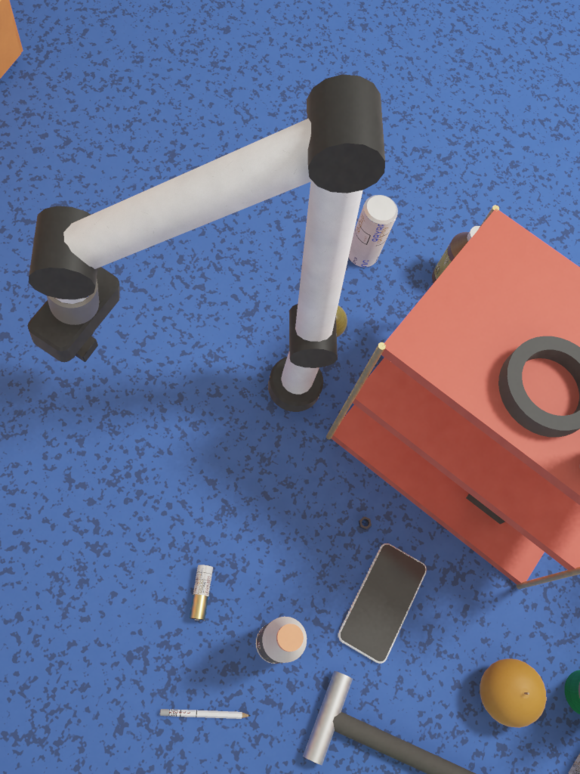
Prompt: Estimate the camera's range to the battery at (x=201, y=592). Give it in centimetres.
Response: The battery at (x=201, y=592) lies at roughly 97.2 centimeters from the camera.

Prompt: How far is the bottle at (x=281, y=640) to the battery at (x=201, y=592)? Give it in centimetres.
Response: The segment joining the bottle at (x=281, y=640) and the battery at (x=201, y=592) has a length of 18.3 centimeters.

Prompt: Nearer to camera: the bottle at (x=281, y=640), or the phone at (x=382, y=603)?
Response: Between the bottle at (x=281, y=640) and the phone at (x=382, y=603), the one more in the foreground is the bottle.

Prompt: Which object, the hammer at (x=367, y=735) or point (x=388, y=448), has more distance to the camera?
Response: Of the hammer at (x=367, y=735) and point (x=388, y=448), the more distant from the viewpoint is point (x=388, y=448).

Prompt: Point (x=406, y=327) is how far from the camera? Give it in centimetres.
Response: The distance from the camera to point (x=406, y=327) is 80.3 centimeters.

Prompt: please estimate depth for point (x=168, y=664)
Give it in centimetres.
Response: From the lens, point (x=168, y=664) is about 95.4 centimeters away.

